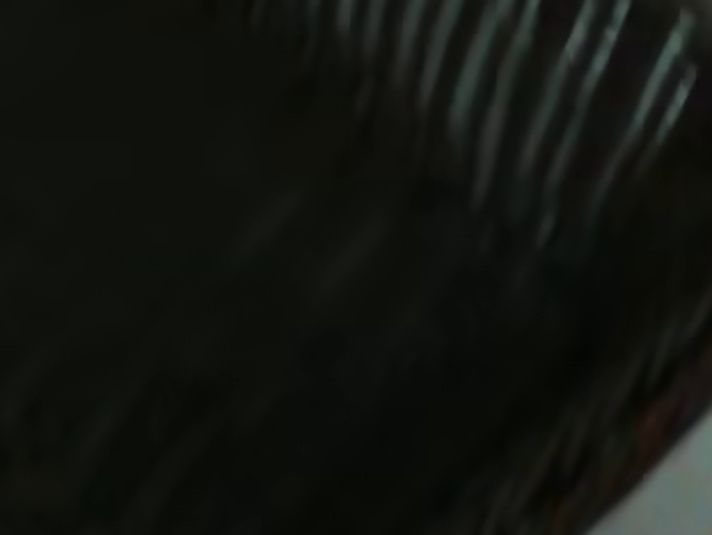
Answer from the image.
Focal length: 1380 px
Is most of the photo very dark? Yes, most of it is.
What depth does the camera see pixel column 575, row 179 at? Estimated at 35.4 cm.
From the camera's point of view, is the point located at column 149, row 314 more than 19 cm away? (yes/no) Yes
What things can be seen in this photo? A blurry, very dark surface with pale streaks near the top, and a small pale grey area in the bottom right corner.
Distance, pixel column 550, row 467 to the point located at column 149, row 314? I get 14.7 cm.
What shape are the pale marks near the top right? They are long, thin, slanted stripes running roughly side by side.
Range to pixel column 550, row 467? I'd say 23.4 cm.
